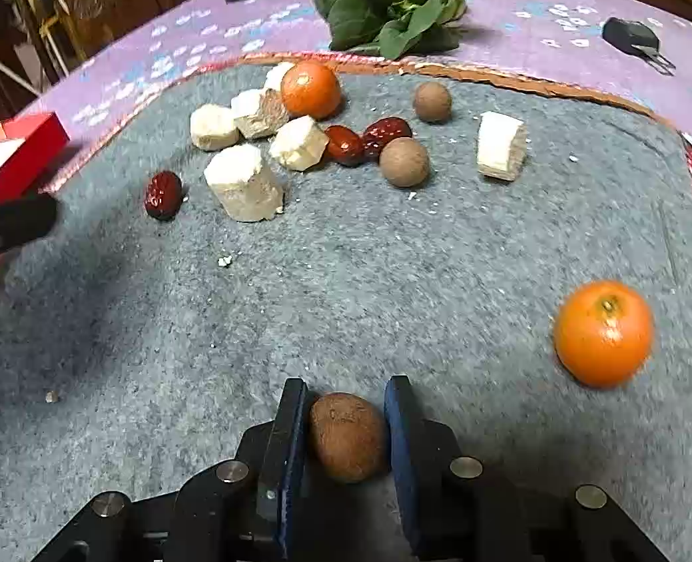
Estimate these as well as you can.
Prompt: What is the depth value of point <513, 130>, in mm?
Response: 159 mm.

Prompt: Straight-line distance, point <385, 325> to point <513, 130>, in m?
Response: 0.102 m.

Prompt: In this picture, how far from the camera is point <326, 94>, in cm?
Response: 20.9 cm.

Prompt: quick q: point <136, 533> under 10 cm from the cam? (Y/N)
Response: Y.

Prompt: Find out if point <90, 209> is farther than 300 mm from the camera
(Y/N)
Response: N.

